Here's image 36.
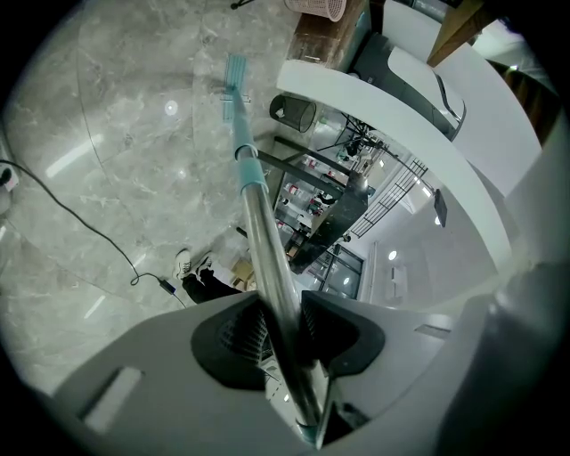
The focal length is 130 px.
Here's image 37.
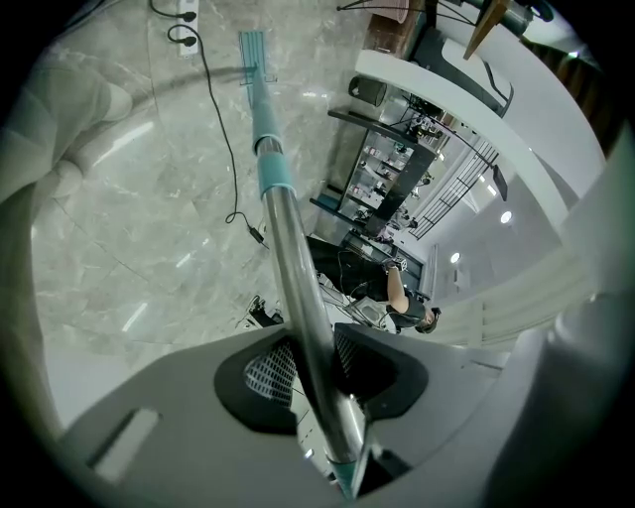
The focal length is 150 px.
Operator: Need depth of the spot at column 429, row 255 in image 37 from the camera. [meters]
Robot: The scene depth at the spot at column 429, row 255 in image 37 is 6.89 m.
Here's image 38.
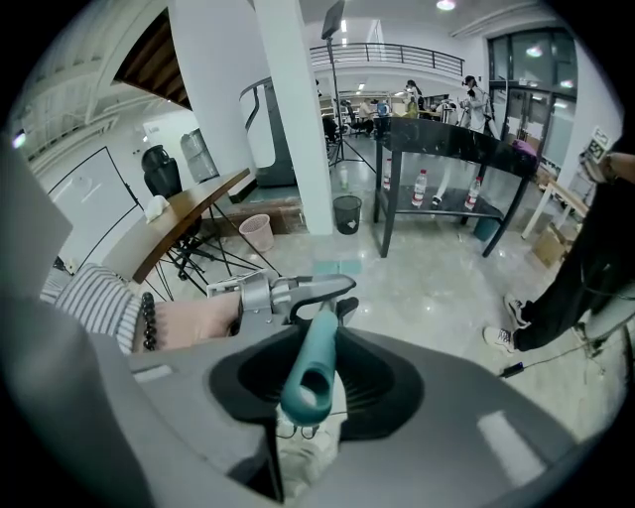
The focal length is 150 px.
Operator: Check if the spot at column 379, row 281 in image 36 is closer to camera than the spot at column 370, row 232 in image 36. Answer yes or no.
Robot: Yes.
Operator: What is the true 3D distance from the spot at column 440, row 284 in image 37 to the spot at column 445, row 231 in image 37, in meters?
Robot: The distance from the spot at column 440, row 284 in image 37 to the spot at column 445, row 231 in image 37 is 2.69 m.
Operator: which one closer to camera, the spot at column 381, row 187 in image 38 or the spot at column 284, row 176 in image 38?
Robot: Measured from the camera, the closer of the spot at column 381, row 187 in image 38 and the spot at column 284, row 176 in image 38 is the spot at column 381, row 187 in image 38.
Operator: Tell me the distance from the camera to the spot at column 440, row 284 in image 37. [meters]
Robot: The depth of the spot at column 440, row 284 in image 37 is 5.33 m.
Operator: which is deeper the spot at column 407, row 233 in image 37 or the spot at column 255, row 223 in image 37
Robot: Looking at the spot at column 407, row 233 in image 37 and the spot at column 255, row 223 in image 37, the one further back is the spot at column 407, row 233 in image 37.
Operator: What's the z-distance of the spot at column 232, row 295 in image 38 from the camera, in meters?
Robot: From where the picture was taken, the spot at column 232, row 295 in image 38 is about 0.14 m away.
